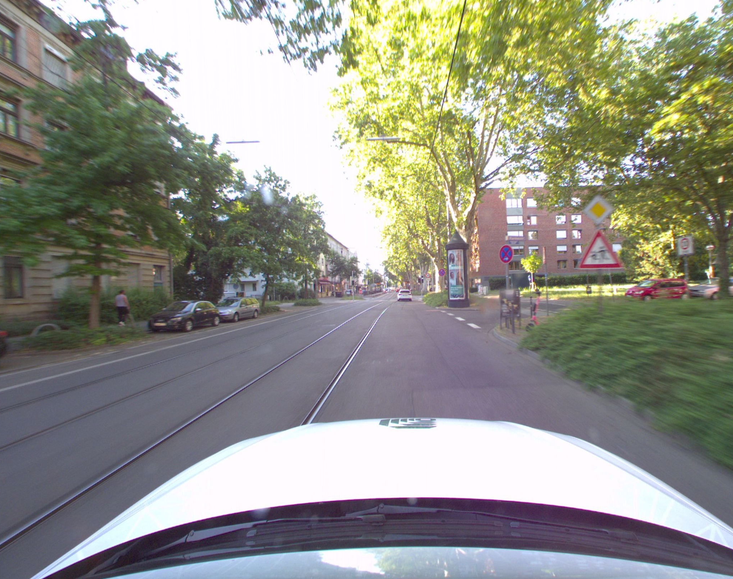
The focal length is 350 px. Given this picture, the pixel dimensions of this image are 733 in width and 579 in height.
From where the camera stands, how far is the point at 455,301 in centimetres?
2339

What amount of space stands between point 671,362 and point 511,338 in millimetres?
5190

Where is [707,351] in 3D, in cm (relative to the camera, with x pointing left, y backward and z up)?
(-367, -337, -66)

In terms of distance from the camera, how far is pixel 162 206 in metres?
15.9

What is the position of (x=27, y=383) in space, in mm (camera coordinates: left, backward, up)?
(6360, -7369, -1754)

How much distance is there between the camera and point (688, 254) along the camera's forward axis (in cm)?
1454

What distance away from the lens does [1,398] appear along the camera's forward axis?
6.19 m

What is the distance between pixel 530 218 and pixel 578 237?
10.4 metres

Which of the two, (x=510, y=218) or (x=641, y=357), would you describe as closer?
(x=641, y=357)

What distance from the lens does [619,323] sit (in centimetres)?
494

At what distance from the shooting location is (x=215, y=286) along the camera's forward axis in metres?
32.3

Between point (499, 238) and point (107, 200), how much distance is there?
6482 cm

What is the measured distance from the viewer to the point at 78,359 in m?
10.7

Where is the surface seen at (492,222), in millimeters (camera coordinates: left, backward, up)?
(-25278, -66783, 13267)

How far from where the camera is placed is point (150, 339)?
1473 centimetres

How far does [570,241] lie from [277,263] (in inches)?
2412

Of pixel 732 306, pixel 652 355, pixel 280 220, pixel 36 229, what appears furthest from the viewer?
pixel 280 220

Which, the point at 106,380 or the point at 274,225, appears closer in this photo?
the point at 106,380

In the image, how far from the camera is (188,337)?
48.1 feet

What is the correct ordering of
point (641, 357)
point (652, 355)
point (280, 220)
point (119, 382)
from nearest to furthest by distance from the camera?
point (652, 355)
point (641, 357)
point (119, 382)
point (280, 220)

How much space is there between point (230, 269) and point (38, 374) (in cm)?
2631

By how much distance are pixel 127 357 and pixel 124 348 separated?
345cm

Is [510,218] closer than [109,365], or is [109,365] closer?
[109,365]
